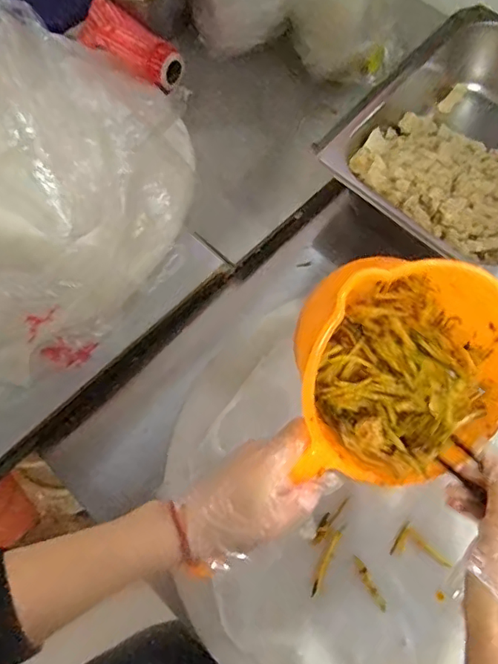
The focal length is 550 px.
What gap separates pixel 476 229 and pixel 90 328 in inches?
17.75

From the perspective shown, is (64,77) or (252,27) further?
(252,27)

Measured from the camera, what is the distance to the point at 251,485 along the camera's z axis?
15.14 inches

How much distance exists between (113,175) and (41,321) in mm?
161

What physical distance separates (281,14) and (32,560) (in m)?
0.678

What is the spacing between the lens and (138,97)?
0.570 m

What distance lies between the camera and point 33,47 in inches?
18.63

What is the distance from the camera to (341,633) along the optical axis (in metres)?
0.518

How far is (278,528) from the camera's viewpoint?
380 millimetres

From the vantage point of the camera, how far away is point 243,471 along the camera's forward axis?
390 millimetres

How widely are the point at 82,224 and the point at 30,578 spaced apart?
30.5cm

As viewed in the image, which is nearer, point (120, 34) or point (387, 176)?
point (387, 176)

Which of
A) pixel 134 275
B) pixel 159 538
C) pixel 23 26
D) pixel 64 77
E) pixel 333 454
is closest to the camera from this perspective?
pixel 159 538

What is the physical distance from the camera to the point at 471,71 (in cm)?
69.6

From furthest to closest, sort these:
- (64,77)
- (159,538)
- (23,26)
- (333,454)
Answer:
(64,77) → (23,26) → (333,454) → (159,538)

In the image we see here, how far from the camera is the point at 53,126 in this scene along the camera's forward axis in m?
0.508

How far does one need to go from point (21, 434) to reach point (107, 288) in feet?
0.597

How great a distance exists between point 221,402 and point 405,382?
0.258m

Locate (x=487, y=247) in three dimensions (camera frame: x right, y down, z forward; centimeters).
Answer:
(27.4, -9.5, 60.1)

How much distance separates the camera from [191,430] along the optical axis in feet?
2.015

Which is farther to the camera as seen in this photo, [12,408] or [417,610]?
[12,408]

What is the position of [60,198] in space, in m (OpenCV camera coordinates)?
(-0.159, -0.114, 0.494)

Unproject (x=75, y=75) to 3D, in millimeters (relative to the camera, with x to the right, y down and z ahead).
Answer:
(-152, -229, 515)
